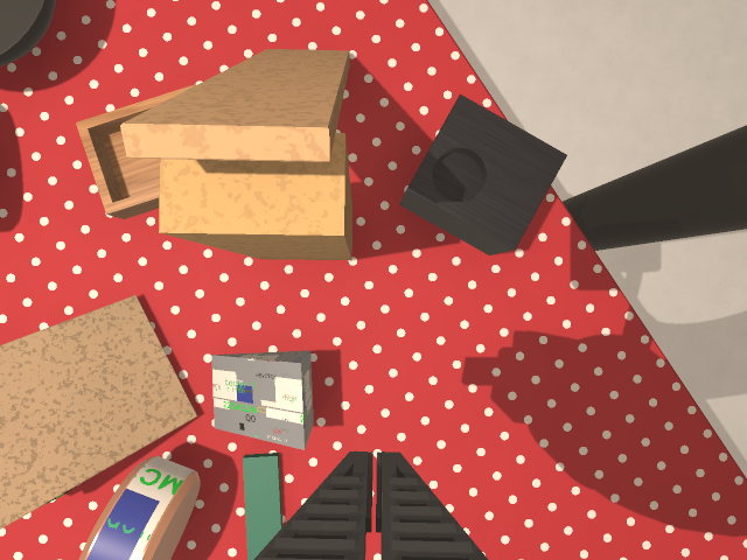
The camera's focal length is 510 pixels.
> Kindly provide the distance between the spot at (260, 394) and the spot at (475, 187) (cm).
18.5
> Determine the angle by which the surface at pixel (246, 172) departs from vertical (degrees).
90
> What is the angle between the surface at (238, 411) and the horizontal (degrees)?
40
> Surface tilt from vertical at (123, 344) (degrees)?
52
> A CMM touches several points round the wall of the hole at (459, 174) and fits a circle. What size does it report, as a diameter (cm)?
3.2
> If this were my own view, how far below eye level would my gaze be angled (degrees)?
88
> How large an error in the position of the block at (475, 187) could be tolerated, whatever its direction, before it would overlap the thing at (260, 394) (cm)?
11.9
